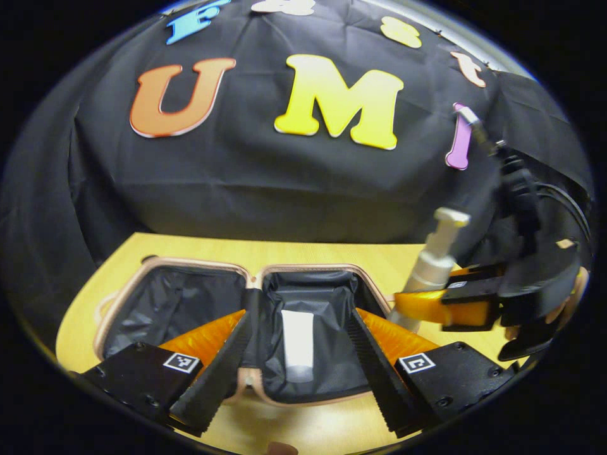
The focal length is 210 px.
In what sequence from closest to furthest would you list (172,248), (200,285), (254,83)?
(200,285) → (254,83) → (172,248)

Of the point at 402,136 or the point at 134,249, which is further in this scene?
the point at 402,136

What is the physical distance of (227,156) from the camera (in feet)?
1.398

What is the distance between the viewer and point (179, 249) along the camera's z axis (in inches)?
17.24

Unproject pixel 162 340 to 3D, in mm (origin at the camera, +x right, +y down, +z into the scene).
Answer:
(-185, 166, 173)

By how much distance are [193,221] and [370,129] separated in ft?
1.786

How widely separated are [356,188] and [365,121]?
0.210 m

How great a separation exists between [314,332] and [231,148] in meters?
0.467

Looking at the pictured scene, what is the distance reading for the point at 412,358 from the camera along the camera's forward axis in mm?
60

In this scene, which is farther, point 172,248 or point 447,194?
point 447,194

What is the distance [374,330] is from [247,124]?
19.25 inches

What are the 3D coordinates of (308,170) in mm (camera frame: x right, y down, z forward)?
(13, -160, 477)

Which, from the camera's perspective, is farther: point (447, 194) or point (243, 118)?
point (447, 194)

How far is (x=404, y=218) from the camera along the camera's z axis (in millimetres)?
603

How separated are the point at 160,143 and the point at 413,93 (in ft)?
2.380

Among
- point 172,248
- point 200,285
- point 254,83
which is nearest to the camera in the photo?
point 200,285

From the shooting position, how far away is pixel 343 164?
0.483m

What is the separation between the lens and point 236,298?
11.12 inches

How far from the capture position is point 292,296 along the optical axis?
0.359 m

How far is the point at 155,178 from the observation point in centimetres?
40.2

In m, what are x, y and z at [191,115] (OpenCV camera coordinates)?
(-0.271, -0.308, 0.359)

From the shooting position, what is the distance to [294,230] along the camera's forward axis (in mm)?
554

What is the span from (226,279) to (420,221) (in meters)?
0.635
